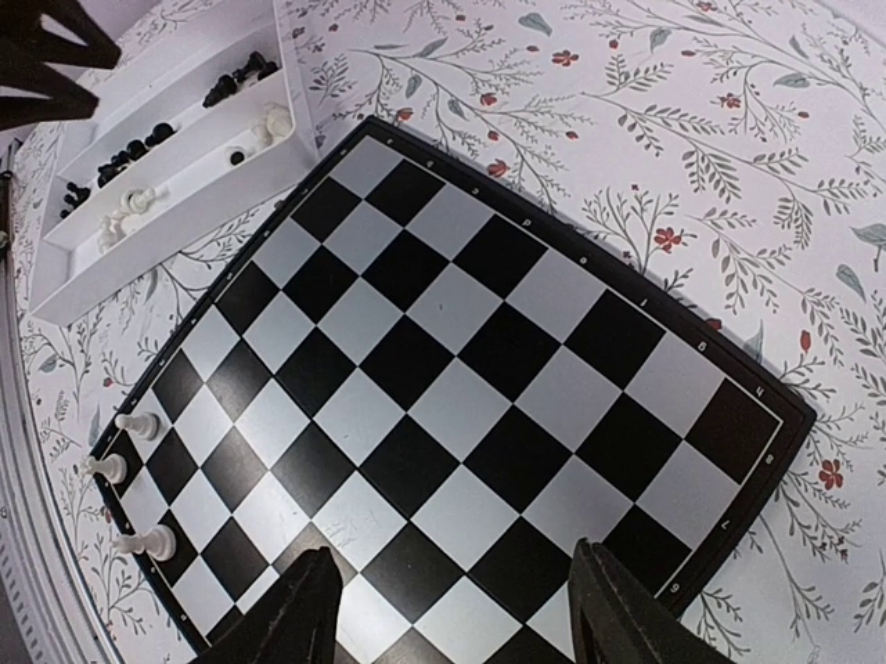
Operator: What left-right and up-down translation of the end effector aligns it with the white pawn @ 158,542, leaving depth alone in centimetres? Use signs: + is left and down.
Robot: (14.6, 9.3)
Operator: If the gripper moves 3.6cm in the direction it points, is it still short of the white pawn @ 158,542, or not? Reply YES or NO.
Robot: YES
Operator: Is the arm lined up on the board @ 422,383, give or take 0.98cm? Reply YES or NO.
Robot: NO
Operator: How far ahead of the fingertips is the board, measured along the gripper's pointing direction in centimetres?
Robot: 10.7
